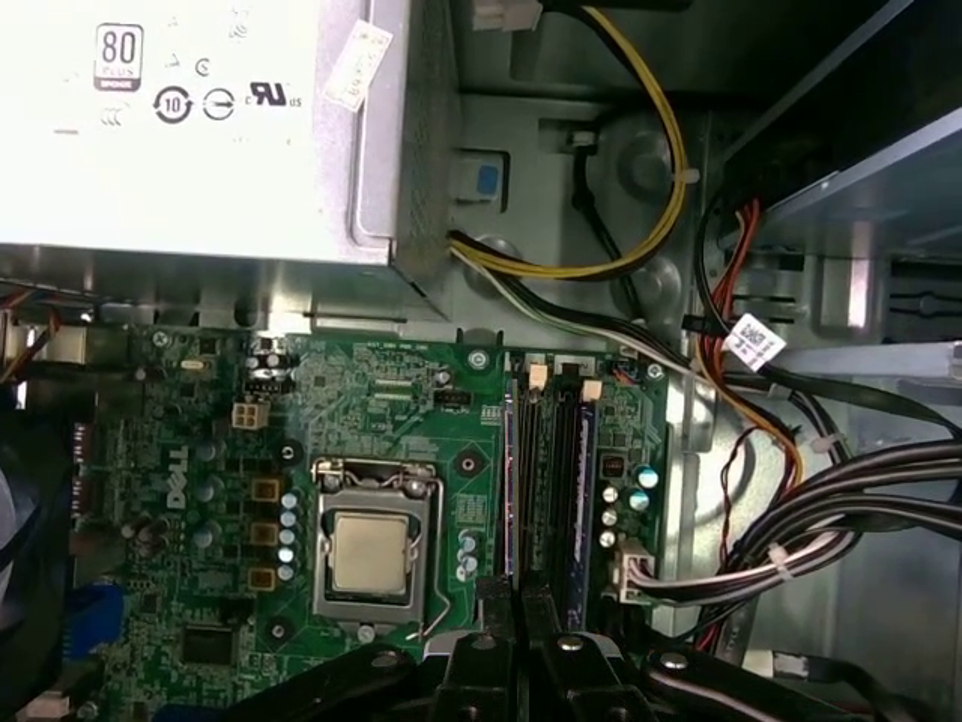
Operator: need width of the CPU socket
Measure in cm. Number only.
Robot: 4.5
